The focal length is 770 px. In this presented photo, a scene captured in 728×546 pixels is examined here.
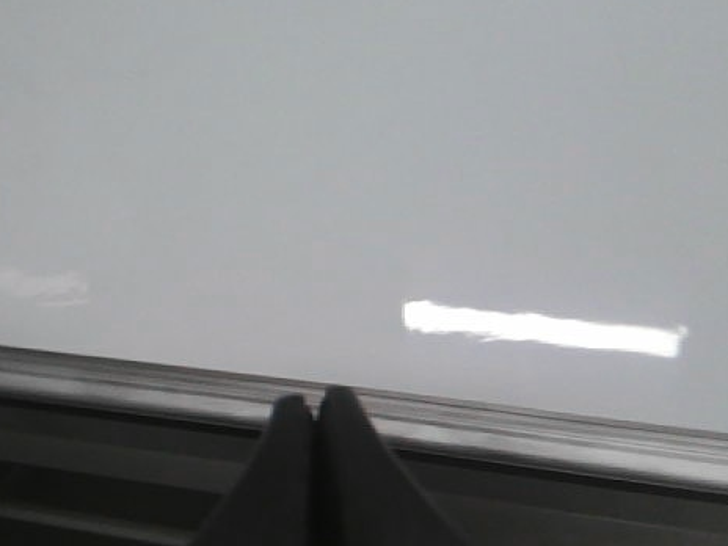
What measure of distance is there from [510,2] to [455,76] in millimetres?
35

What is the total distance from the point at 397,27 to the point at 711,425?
19.2 cm

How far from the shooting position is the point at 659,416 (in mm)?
290

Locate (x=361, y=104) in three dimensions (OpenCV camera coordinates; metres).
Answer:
(-0.001, -0.070, 0.315)

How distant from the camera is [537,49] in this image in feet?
0.99

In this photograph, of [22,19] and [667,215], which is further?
[22,19]

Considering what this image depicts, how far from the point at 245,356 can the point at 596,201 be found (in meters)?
0.15

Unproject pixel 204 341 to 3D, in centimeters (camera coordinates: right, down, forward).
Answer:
(-6.7, 2.9, 32.1)

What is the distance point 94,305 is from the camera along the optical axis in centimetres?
33.0

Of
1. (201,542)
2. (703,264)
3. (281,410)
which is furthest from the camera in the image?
(703,264)

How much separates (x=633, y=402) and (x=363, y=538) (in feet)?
0.78

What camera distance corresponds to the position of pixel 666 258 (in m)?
0.29

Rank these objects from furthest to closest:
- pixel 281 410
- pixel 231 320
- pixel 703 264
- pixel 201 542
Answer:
pixel 231 320
pixel 703 264
pixel 281 410
pixel 201 542

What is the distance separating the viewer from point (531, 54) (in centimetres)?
30.3

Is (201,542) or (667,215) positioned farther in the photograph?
(667,215)

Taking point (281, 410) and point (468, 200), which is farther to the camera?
point (468, 200)

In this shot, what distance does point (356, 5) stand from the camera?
1.043 feet

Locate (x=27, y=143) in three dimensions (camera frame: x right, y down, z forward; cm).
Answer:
(-15.4, -5.9, 34.3)

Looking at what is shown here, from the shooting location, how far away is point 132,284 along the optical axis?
0.33m

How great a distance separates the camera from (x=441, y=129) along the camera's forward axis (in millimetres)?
308

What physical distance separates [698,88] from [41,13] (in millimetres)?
284

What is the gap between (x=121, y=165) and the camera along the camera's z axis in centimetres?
33.3

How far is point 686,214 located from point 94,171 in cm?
24.3
